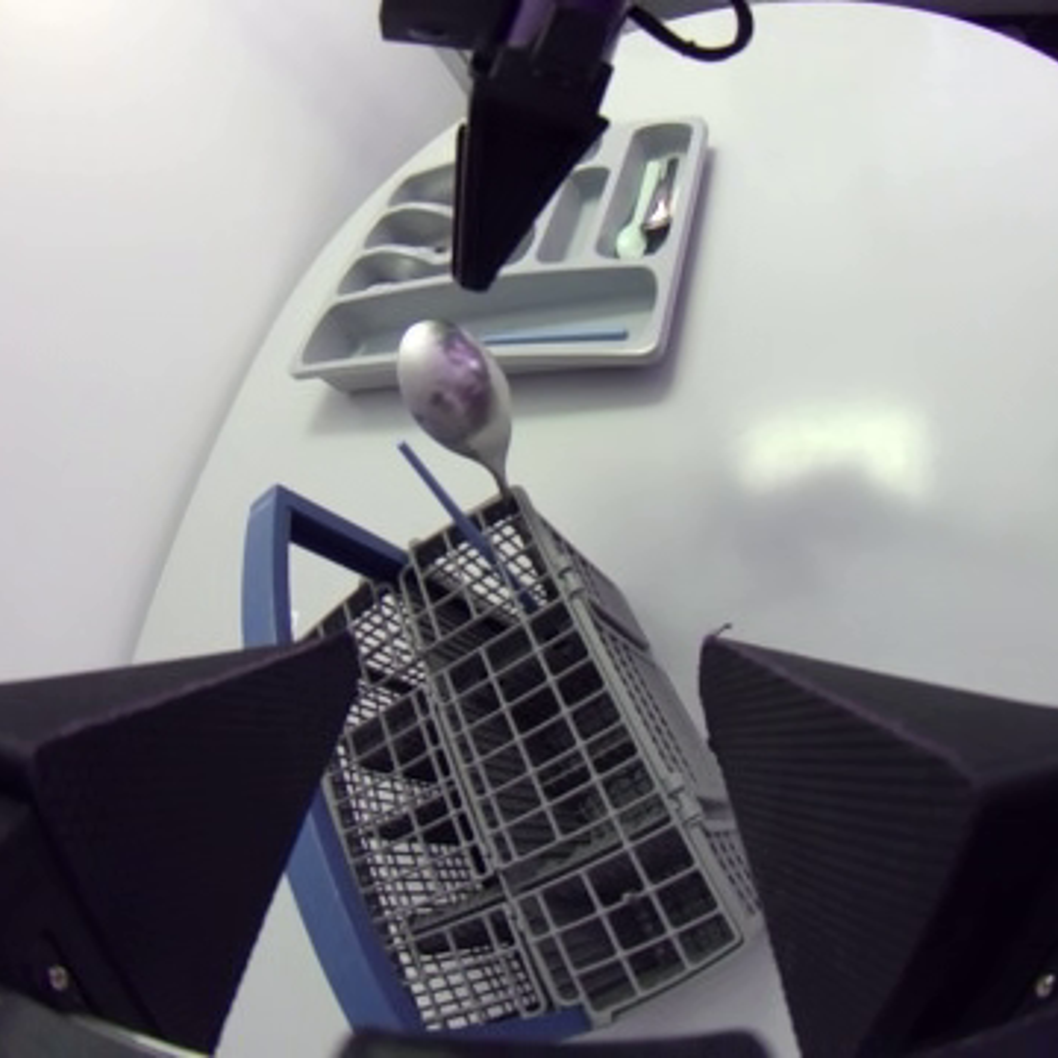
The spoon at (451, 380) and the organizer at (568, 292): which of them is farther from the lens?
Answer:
Between the spoon at (451, 380) and the organizer at (568, 292), the object deeper in the scene is the organizer.
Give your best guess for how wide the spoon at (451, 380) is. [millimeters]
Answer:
The spoon at (451, 380) is approximately 41 mm in width.
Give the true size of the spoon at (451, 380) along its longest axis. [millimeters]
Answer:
The longest side of the spoon at (451, 380) is approximately 63 mm.
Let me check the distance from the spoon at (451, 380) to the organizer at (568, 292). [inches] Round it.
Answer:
distance from the spoon at (451, 380) to the organizer at (568, 292) is roughly 10 in
